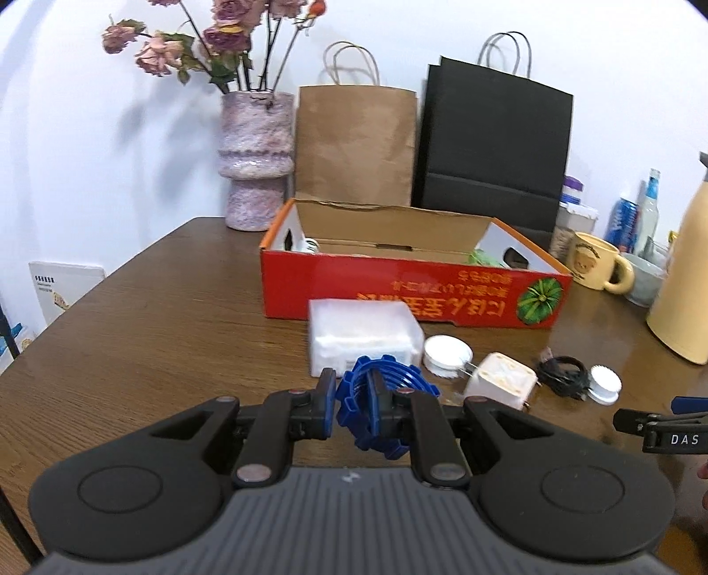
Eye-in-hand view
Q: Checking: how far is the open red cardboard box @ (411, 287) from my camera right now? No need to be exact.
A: 0.30 meters.
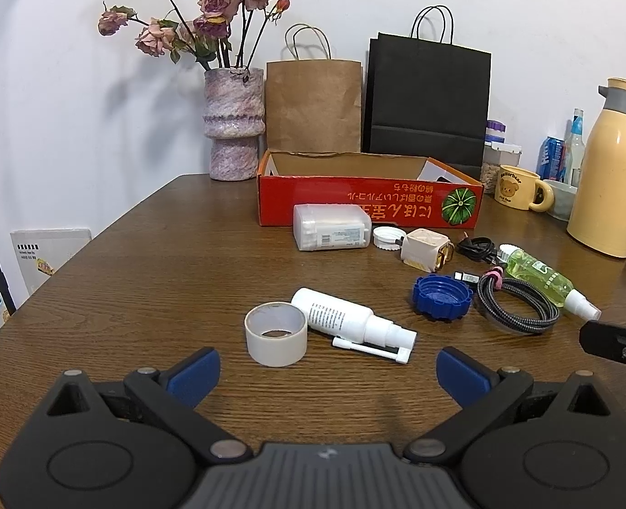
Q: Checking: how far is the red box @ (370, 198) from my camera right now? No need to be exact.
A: 0.45 meters.
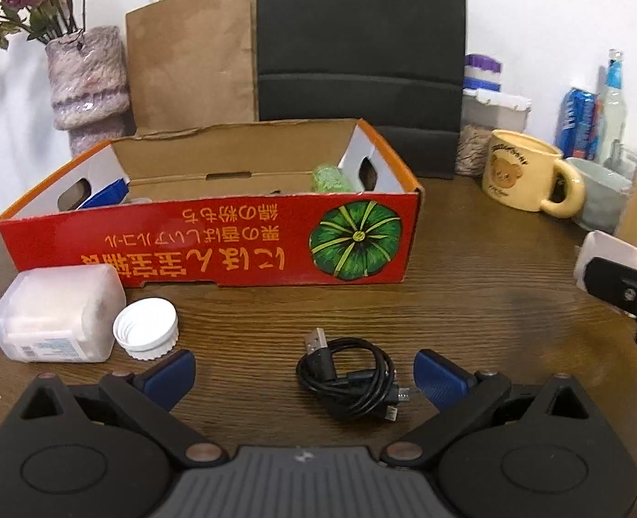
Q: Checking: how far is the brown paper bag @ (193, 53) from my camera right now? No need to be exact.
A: 0.39 meters.
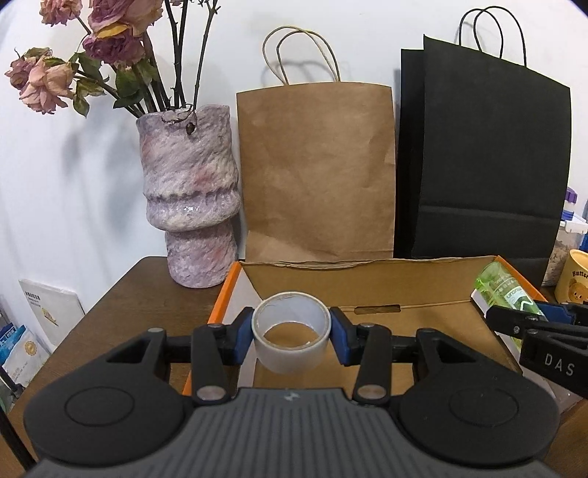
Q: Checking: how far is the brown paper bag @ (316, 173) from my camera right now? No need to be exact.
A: 0.33 meters.
